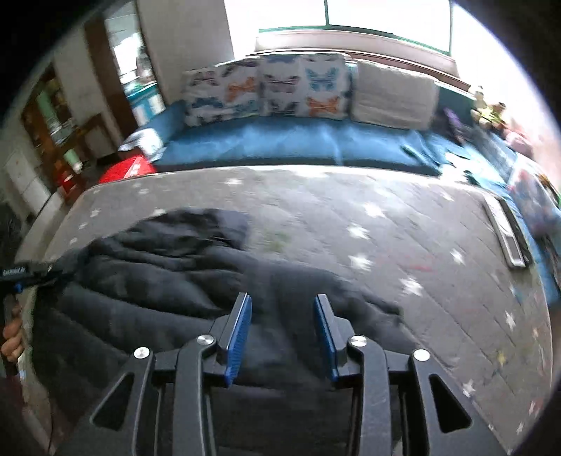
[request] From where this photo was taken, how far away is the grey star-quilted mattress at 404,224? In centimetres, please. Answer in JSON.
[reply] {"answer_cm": 24.0}
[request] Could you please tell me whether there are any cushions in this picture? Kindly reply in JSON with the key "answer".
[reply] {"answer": "yes"}
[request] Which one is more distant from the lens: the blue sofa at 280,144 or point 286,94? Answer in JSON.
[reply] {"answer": "point 286,94"}
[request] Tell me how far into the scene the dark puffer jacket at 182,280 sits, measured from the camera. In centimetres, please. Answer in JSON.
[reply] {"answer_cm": 14.9}
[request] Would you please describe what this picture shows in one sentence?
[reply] A dark puffy garment lies on a grey star-patterned surface in front of a gripper, with a blue sofa and cushions by a window in the background.
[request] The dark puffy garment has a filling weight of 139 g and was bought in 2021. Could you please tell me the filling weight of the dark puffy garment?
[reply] The filling weight of the dark puffy garment is 139 g.
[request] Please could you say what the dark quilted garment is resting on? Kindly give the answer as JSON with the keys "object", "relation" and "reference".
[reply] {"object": "dark quilted garment", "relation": "on", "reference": "grey star-patterned surface"}
